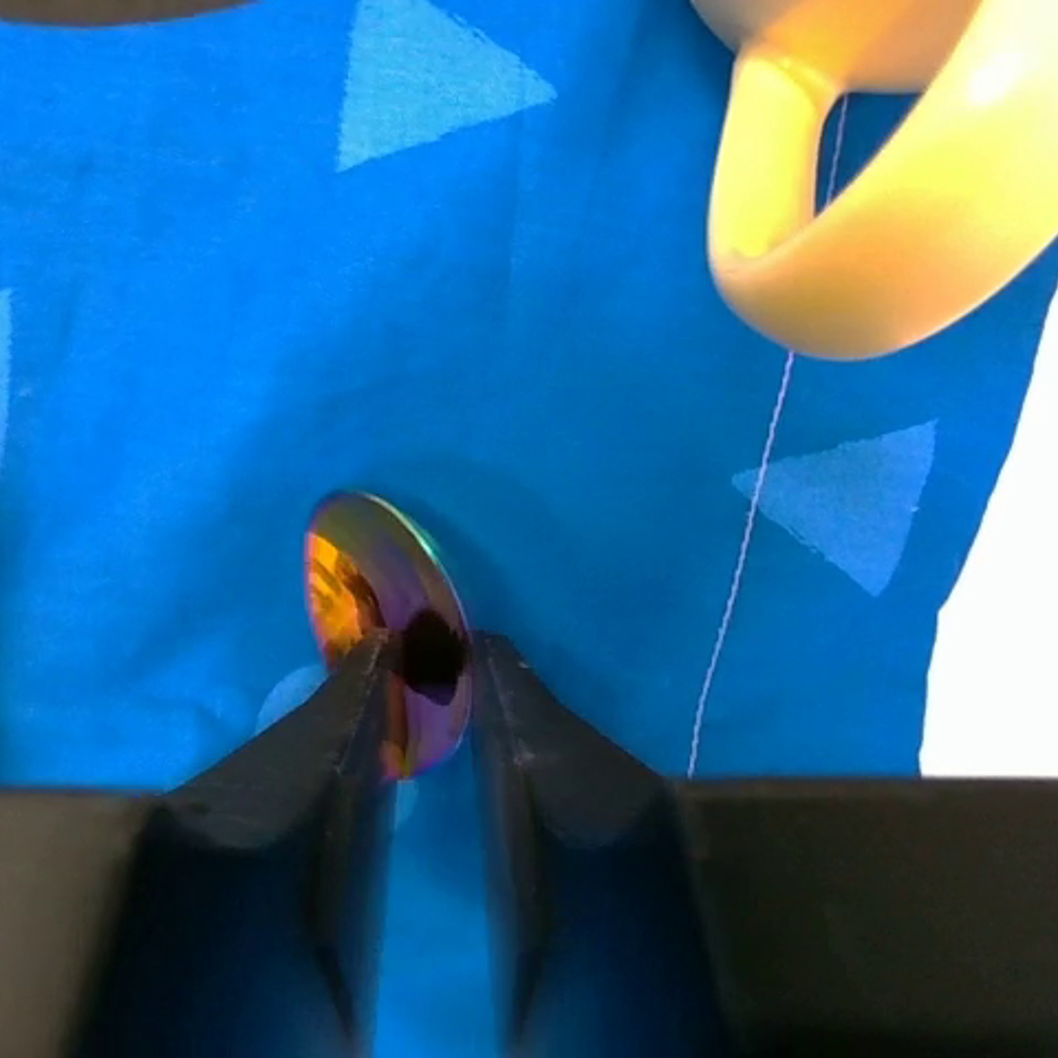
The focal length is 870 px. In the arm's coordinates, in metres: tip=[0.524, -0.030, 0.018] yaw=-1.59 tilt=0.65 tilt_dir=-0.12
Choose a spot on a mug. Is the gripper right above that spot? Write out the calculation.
Mug: pixel (1030, 87)
Where the gripper would land: (433, 647)
Error right in the picture ≈ 0.034 m
Error up in the picture ≈ 0.067 m
Picture right, in the arm's axes = (cos(yaw), sin(yaw)) = (cos(-1.59), sin(-1.59)) = (-0.019, -1.000)
Picture up, in the arm's axes = (-sin(yaw), cos(yaw)) = (1.000, -0.019)
Move = error right · picture right + error up · picture up = 0.034 · (-0.019, -1.000) + 0.067 · (1.000, -0.019) = (0.066, -0.035) m
Target = tip + move = (0.524, -0.030) + (0.066, -0.035) = (0.590, -0.065) m
Length of the move = √(0.066² + (-0.035)²) = 0.075 m
Lined up (within 0.02 m)? 0.075 ≥ 0.02, so no
